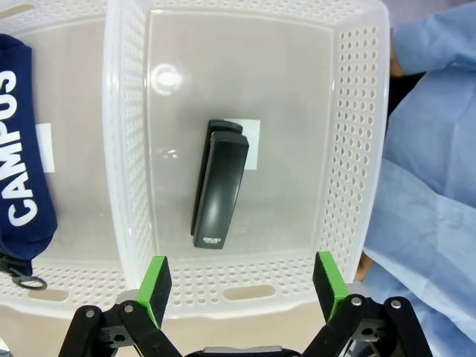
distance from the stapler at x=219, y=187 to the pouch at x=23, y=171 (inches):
7.6
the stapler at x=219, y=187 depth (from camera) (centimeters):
21.8
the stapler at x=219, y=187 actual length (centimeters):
11.9
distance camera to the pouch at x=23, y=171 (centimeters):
20.2
